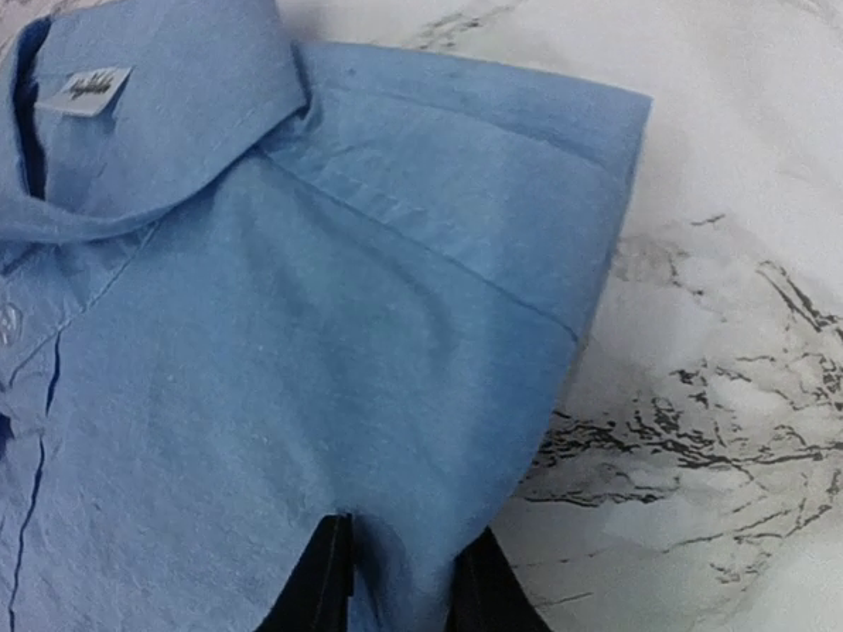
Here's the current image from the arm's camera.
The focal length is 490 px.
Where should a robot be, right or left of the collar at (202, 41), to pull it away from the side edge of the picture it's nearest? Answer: Right
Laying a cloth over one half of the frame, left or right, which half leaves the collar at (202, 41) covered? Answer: Left
